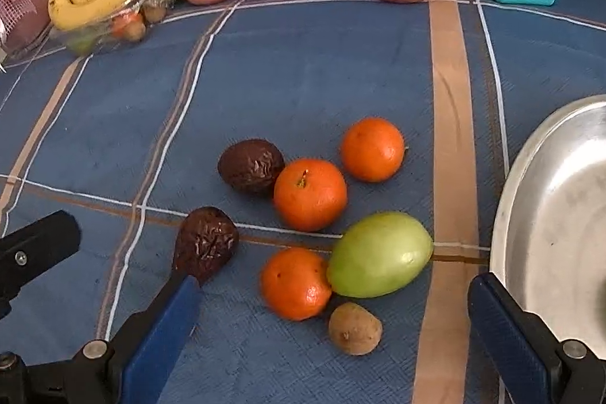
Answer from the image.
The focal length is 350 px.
Distance of the tangerine near (296,291) from the lens?
a. 9cm
b. 26cm
c. 15cm
d. 5cm
c.
Distance of the green fruit near (385,249) from the lens?
a. 15cm
b. 11cm
a.
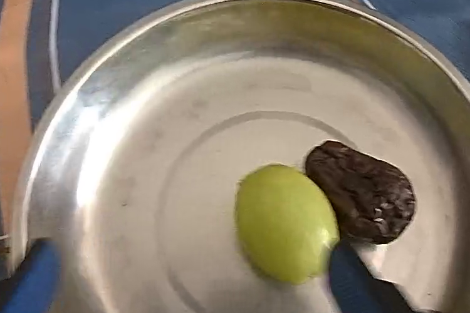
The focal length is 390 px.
Distance of the green fruit near (286,223) from the lens?
a. 14cm
b. 7cm
a.
Distance of the wrinkled dark brown fruit near (370,194) from the lens?
a. 14cm
b. 26cm
a.
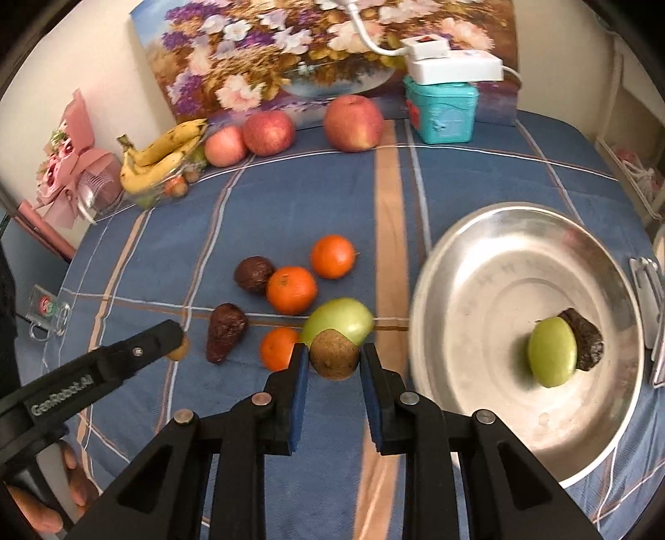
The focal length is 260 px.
Distance of the tangerine near (291,289) from the lens?
a. 19cm
b. 84cm
c. 40cm
a.
Distance of the steel plate near (509,267) from the lens?
a. 28cm
b. 12cm
c. 43cm
d. 18cm
d.
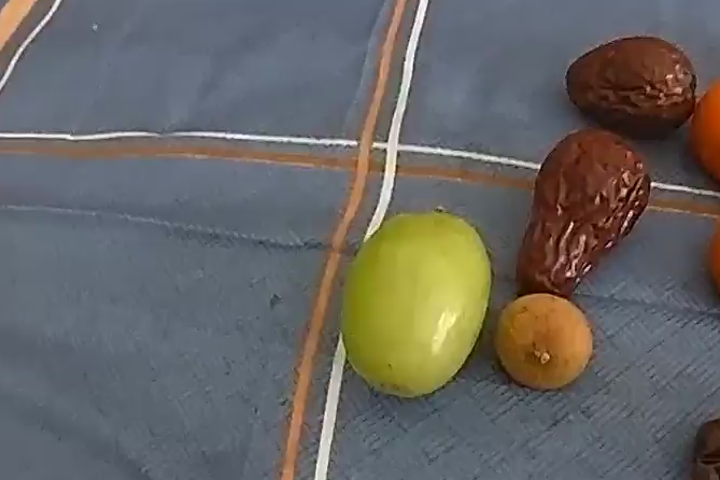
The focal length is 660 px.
Distance of the big green fruit near (418,283) from the lens?
a. 34cm
b. 16cm
b.
